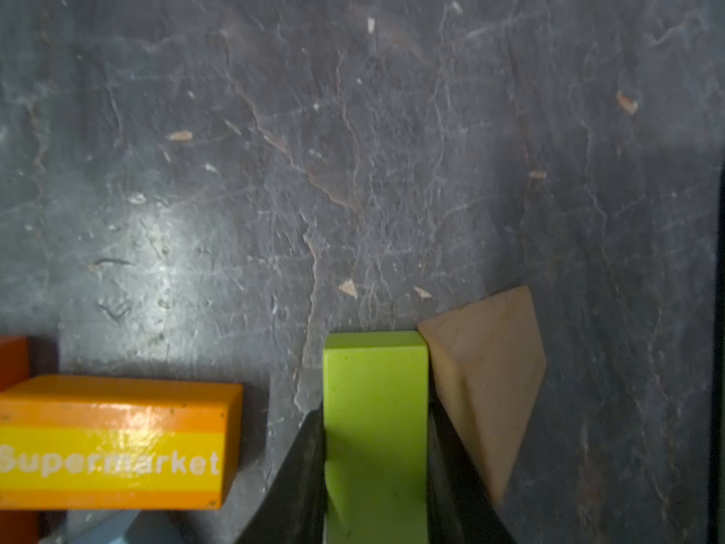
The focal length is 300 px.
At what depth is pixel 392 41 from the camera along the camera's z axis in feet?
0.302

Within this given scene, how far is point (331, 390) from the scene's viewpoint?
0.083 metres

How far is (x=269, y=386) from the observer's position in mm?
97

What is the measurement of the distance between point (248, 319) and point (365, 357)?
0.039m

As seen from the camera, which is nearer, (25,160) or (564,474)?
(25,160)

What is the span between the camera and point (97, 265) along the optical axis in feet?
0.299

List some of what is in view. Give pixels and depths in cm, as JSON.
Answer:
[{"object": "lime green bar", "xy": [375, 371], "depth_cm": 8.4}]

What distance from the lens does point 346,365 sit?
8.3 cm

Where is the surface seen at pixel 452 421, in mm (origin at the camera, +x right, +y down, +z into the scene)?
(26, 39, 86)

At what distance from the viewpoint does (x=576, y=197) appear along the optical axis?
0.330 feet

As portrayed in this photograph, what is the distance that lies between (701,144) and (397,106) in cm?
10.8

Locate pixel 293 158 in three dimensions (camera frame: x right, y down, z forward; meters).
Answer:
(-0.021, -0.032, 0.093)

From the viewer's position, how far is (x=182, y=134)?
0.090 m

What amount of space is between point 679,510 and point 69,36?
25.0 cm

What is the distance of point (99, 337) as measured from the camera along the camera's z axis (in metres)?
0.093

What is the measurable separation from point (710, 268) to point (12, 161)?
0.227 metres
